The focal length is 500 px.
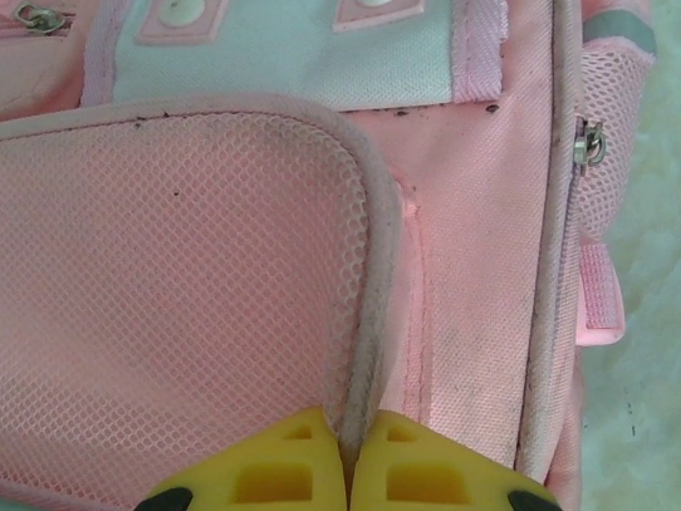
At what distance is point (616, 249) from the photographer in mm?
303

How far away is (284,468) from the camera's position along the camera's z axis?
0.237ft

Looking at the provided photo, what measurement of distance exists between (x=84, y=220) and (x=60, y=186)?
0.010 m

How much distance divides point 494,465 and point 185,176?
78 mm

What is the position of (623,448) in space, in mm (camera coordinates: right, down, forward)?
(176, 120, 301)

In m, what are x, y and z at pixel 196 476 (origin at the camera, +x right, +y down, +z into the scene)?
(-0.020, 0.030, 0.067)

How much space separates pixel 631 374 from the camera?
0.303 metres

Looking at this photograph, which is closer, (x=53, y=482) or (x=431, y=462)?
(x=431, y=462)

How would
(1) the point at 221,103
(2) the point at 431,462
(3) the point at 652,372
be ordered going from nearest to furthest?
(2) the point at 431,462 < (1) the point at 221,103 < (3) the point at 652,372

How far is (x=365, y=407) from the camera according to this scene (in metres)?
0.084

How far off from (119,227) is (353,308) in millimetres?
58

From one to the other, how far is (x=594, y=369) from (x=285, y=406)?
262 millimetres

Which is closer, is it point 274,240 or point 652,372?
point 274,240

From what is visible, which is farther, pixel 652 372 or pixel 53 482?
pixel 652 372

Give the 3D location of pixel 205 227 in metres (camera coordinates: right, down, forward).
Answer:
(-0.028, -0.006, 0.103)

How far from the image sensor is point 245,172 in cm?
9.9

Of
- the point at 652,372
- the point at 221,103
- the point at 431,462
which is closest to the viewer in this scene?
the point at 431,462

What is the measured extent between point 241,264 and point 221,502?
5.0 centimetres

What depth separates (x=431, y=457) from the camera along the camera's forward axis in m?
0.073

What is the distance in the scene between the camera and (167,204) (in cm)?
10.4

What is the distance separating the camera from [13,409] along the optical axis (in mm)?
120

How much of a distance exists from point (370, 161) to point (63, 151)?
7.3 cm

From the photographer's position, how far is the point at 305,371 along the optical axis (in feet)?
0.327
